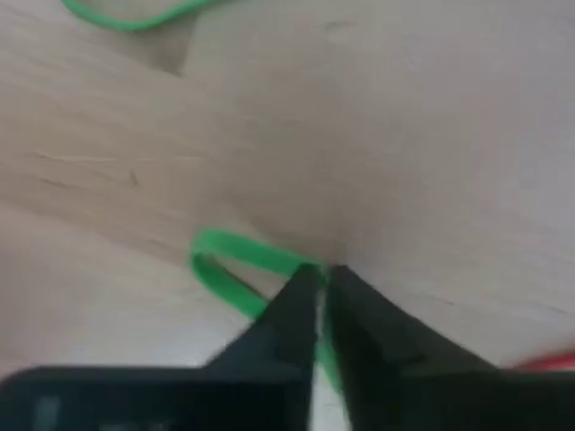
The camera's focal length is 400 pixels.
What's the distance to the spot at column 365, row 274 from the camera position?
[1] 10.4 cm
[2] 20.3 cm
1
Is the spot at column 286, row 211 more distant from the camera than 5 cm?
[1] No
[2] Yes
2
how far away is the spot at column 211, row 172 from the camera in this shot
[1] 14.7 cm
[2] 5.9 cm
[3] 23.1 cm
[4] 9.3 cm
4
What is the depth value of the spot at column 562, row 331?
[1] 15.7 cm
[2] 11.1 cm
2
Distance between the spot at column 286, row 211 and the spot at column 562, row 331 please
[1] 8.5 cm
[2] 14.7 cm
1
